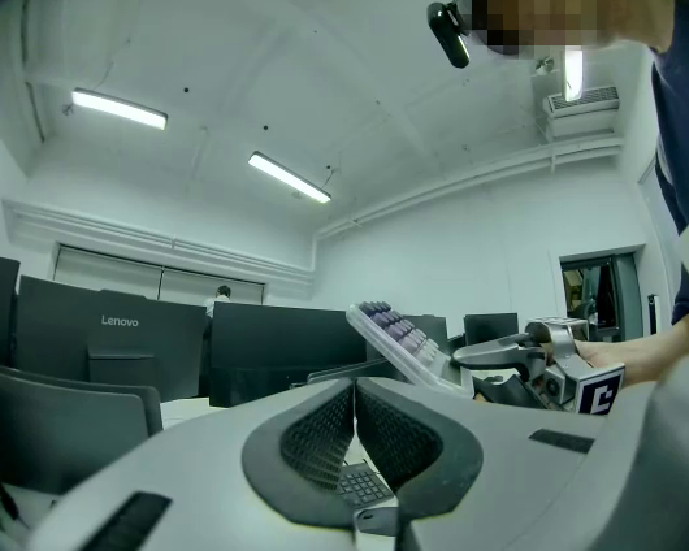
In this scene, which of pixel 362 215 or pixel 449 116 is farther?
pixel 362 215

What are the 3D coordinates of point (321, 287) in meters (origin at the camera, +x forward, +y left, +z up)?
(3.835, 0.450, -0.243)

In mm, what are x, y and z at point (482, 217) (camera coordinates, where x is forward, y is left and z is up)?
(2161, -1778, 763)

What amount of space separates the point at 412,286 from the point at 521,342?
2575mm

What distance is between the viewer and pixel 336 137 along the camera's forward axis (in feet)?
7.475

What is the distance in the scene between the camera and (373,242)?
3.224 metres

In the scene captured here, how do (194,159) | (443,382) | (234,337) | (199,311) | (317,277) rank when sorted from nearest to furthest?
(443,382)
(199,311)
(234,337)
(194,159)
(317,277)

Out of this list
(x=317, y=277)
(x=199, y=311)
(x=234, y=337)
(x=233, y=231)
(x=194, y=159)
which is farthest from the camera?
(x=317, y=277)

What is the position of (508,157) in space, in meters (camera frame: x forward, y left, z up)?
(1.708, -1.935, 1.426)

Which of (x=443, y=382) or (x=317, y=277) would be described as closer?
(x=443, y=382)

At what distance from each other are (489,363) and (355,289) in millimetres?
3113

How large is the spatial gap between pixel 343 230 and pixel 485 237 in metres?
2.432

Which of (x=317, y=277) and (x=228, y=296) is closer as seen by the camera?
(x=228, y=296)

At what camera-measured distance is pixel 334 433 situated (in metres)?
0.080

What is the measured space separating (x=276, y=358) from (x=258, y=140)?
2784 millimetres

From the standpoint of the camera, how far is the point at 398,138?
2240 millimetres

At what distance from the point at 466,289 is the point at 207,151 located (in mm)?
3884

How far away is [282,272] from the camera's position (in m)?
3.488

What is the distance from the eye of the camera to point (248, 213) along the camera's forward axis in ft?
10.066

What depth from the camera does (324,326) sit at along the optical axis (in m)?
0.768

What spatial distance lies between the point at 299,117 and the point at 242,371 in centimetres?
265.3

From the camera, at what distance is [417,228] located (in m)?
2.750

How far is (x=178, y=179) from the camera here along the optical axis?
221.7 centimetres
